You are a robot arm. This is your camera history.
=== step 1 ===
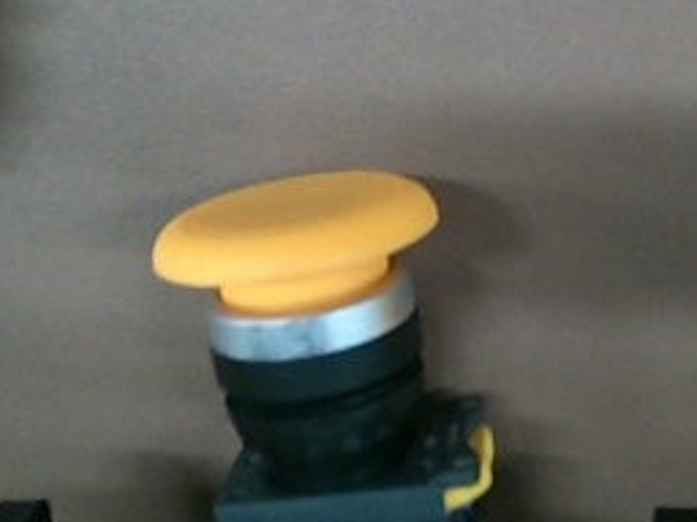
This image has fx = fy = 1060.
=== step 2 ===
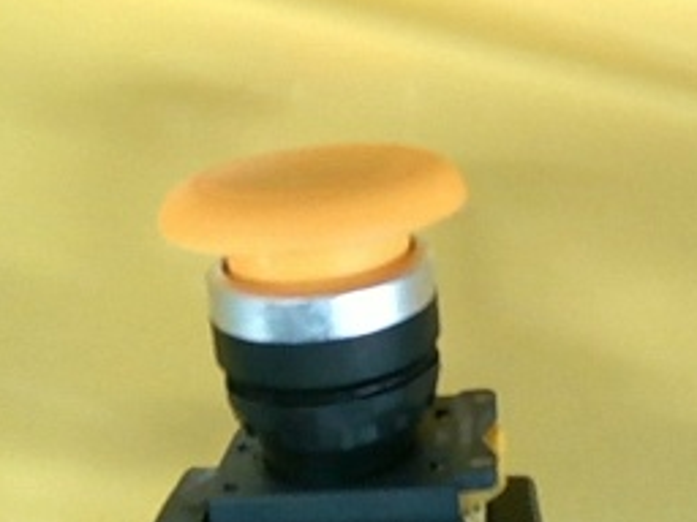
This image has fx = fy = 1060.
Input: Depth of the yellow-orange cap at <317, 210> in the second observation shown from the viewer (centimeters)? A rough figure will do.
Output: 13
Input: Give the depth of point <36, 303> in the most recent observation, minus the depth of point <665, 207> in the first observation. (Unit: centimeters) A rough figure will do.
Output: 5
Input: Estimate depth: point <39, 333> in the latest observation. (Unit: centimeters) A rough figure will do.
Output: 21
